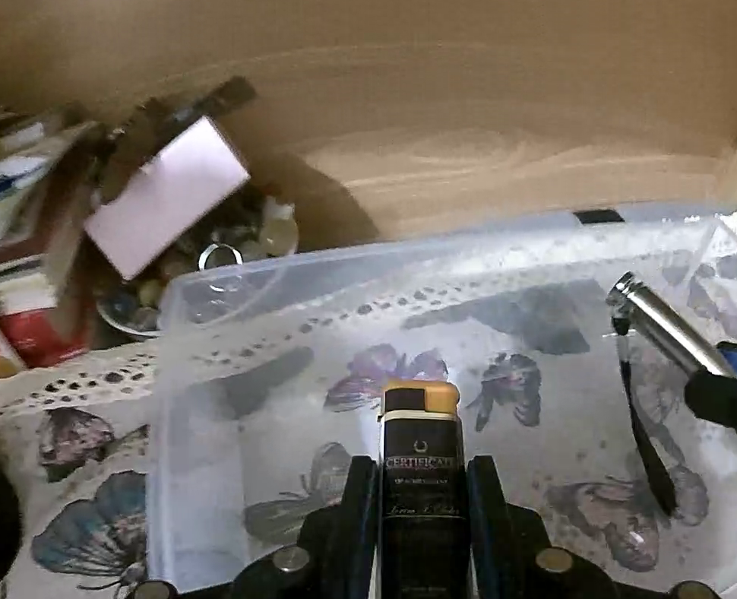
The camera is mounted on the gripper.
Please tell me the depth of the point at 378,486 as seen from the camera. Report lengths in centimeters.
10.8 cm
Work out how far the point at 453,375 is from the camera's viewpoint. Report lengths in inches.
8.4 in
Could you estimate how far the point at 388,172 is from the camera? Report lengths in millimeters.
288 mm
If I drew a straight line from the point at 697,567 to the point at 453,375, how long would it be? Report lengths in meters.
0.144 m
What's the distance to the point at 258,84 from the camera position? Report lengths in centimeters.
23.0 cm
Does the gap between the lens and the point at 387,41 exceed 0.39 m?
No
